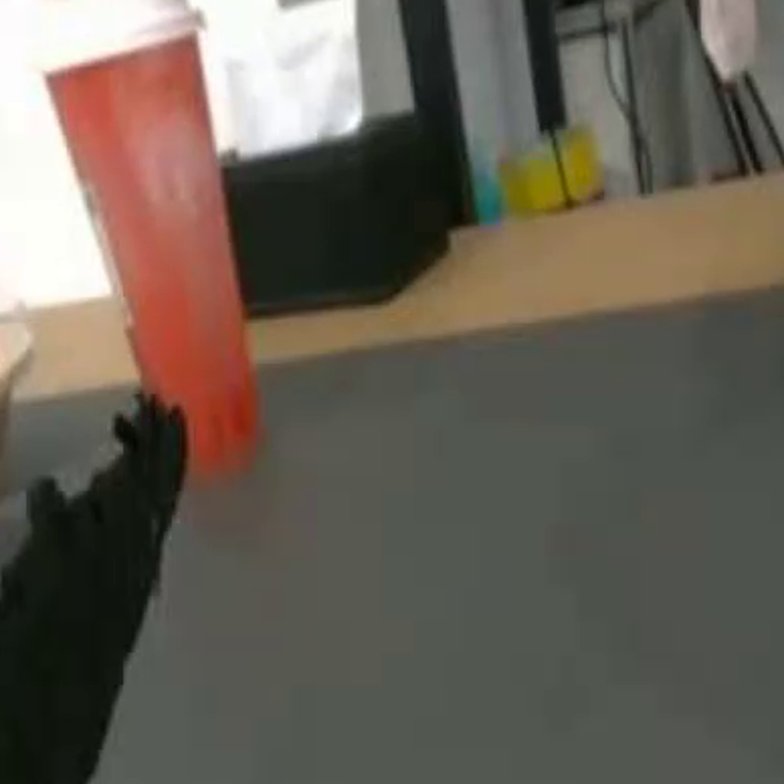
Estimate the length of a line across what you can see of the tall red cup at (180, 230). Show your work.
Actual span ≈ 6.4 cm
Edge pixels: (102, 243), (227, 223)
Apparent span = √((227 - 102)² + (243 - 223)²) = 127 px
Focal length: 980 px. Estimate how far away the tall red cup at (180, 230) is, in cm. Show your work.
Depth = focal length · actual span / apparent span = 980 · 6.4 / 127 = 49.4 cm
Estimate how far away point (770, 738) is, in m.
0.29
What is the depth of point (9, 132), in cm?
102.7
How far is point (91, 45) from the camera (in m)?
0.47
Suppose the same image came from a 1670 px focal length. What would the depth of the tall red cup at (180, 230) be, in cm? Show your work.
Depth = focal length · actual span / apparent span = 1670 · 6.4 / 127 = 84.2 cm
